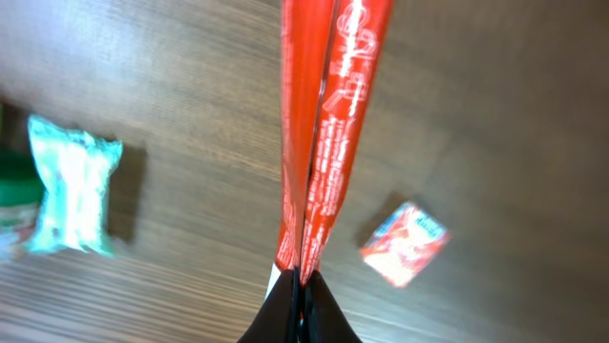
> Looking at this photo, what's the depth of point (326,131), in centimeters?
7.2 cm
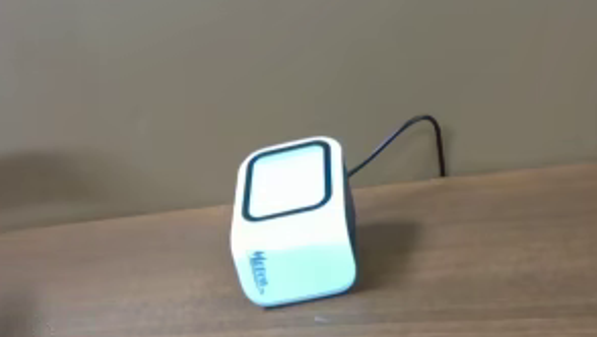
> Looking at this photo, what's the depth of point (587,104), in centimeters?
55.9 cm
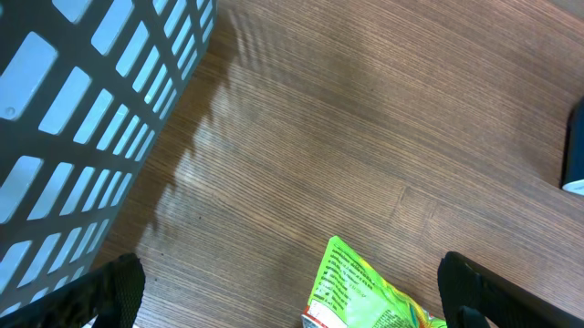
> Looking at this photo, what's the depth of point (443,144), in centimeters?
30.8 cm
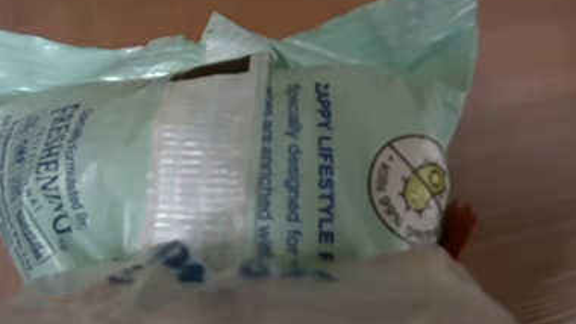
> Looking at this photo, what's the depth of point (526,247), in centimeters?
33.6 cm
